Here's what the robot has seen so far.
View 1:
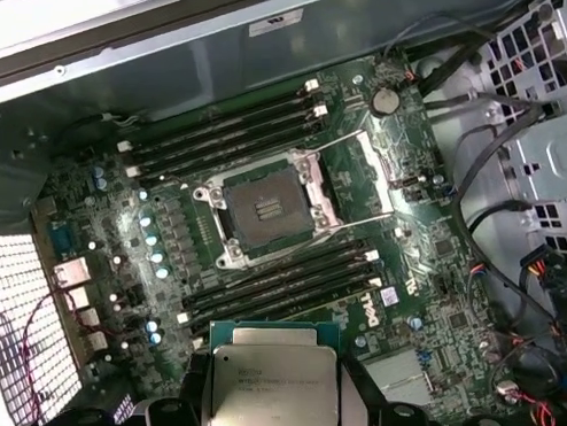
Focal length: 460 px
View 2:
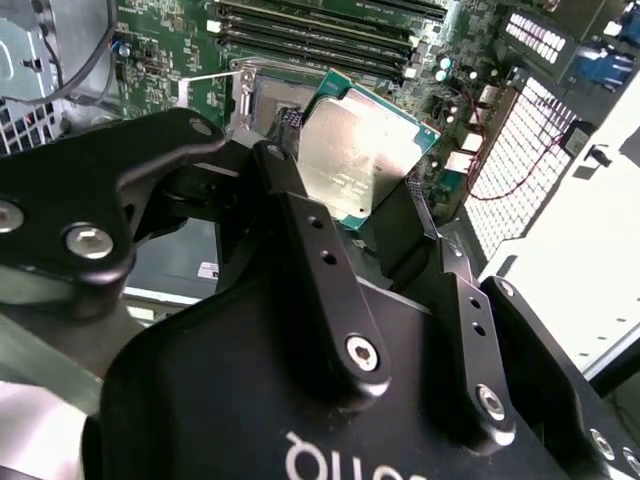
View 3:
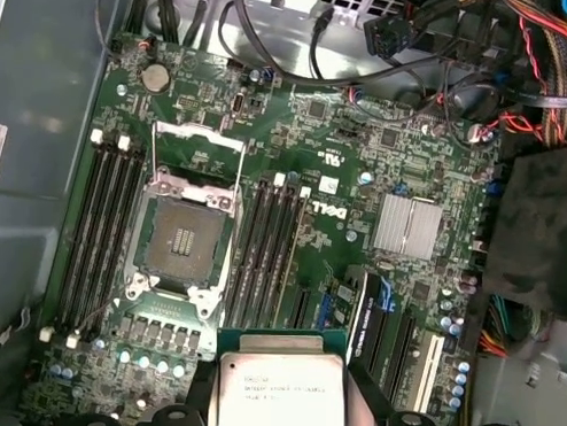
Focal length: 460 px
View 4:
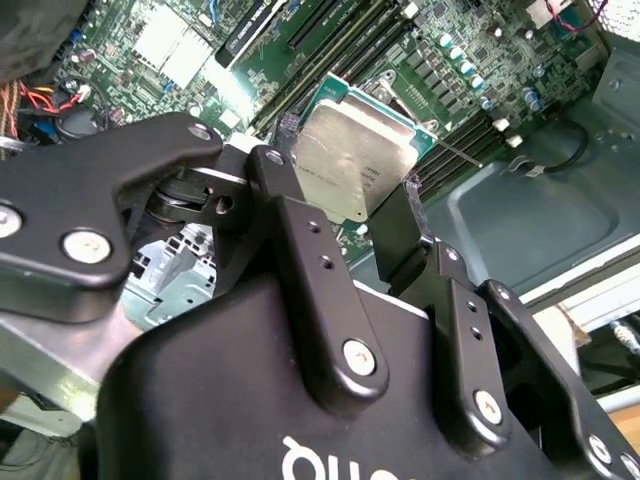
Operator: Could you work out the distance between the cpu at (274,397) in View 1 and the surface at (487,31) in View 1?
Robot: 33.5cm
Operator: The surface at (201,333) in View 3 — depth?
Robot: 33.5cm
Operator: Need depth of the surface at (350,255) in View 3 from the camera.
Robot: 34.7cm
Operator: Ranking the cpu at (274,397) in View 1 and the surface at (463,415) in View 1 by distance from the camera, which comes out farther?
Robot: The surface at (463,415) in View 1
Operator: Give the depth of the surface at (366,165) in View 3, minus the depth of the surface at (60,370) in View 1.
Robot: 7.0cm
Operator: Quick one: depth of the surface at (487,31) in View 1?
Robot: 36.3cm
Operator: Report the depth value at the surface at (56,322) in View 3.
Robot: 32.0cm
